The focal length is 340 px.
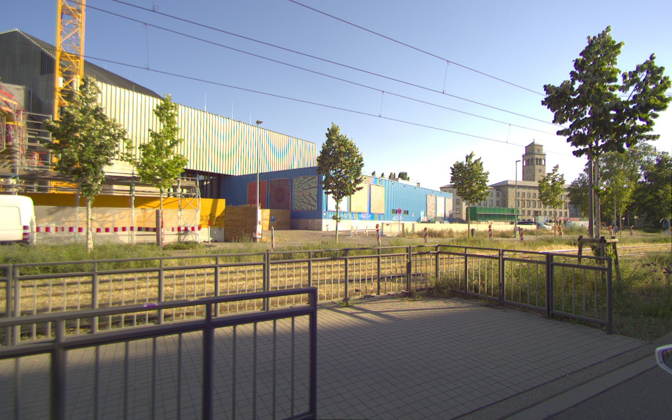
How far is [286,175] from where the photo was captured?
4822 centimetres

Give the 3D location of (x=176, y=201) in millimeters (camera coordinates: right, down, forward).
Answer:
(-10311, -655, 21893)

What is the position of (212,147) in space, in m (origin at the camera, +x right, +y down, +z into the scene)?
(-19.71, -9.71, 53.76)

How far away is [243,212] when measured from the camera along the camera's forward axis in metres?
25.5

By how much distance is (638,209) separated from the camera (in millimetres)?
79247

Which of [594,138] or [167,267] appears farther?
[167,267]

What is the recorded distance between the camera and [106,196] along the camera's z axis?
70.6 feet

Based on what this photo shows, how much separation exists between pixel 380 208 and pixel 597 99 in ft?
163

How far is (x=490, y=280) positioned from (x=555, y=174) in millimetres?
25703

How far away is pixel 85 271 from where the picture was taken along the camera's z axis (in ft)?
30.3

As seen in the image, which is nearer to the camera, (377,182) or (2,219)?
(2,219)

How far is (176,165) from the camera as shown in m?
20.2

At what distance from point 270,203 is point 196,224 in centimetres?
2824

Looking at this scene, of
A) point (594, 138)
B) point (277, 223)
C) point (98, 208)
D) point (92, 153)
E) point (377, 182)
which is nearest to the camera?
point (594, 138)

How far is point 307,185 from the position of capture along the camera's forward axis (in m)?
45.7

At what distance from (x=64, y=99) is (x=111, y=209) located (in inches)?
515

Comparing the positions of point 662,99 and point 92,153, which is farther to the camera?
point 92,153

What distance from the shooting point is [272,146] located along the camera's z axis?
210 ft

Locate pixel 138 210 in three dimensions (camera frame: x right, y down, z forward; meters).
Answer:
(-13.04, -0.11, 22.45)

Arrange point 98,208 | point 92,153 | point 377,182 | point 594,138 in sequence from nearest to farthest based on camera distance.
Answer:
point 594,138 < point 92,153 < point 98,208 < point 377,182

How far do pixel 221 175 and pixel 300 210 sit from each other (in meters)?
19.0

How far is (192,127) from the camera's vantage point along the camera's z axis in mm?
51124

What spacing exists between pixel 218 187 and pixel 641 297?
191ft
